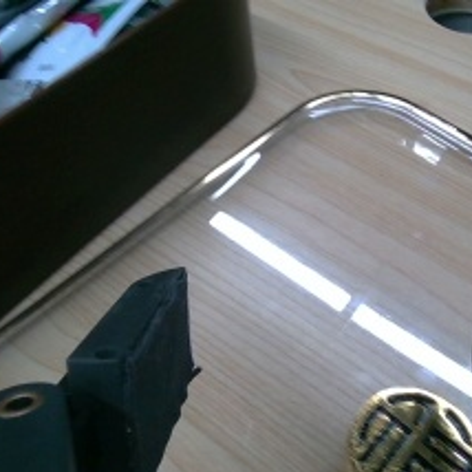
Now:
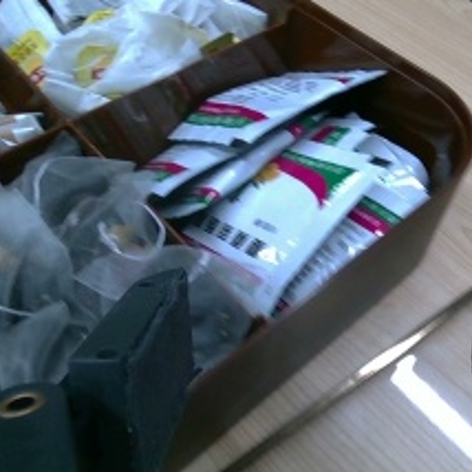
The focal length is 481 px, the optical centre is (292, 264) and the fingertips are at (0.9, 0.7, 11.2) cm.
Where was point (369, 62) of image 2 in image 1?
out of view
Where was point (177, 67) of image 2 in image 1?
out of view
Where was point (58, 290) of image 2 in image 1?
out of view
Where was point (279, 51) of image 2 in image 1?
out of view
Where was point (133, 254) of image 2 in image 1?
out of view
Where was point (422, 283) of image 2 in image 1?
[246, 121]
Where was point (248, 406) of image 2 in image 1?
[69, 251]
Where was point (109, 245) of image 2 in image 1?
out of view
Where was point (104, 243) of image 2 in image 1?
out of view
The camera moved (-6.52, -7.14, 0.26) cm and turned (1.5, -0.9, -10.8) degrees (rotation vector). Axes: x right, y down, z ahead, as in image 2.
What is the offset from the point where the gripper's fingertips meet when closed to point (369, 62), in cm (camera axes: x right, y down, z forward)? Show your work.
In image 1: out of view, so can't triangulate
Depth by eye ≈ 22.1 cm
Right of the camera = (x - centre x) * depth / focal length = (369 - 292) * 22.1 / 481 = 3.5 cm
Down from the camera = (y - centre y) * depth / focal length = (62 - 264) * 22.1 / 481 = -9.3 cm
Offset = (right, down, depth) - fingertips = (3.5, -9.3, 22.1) - (0.9, 0.7, 11.2) = (2.6, -10.0, 10.9) cm
Would closing now pinch that exact spot? no
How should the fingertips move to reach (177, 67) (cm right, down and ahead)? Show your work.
In image 1: out of view, so can't triangulate
Depth by eye ≈ 21.6 cm
Right of the camera = (x - centre x) * depth / focal length = (177 - 292) * 21.6 / 481 = -5.2 cm
Down from the camera = (y - centre y) * depth / focal length = (67 - 264) * 21.6 / 481 = -8.8 cm
Offset = (right, down, depth) - fingertips = (-5.2, -8.8, 21.6) - (0.9, 0.7, 11.2) = (-6.1, -9.5, 10.4) cm
Would closing now pinch that exact spot? no
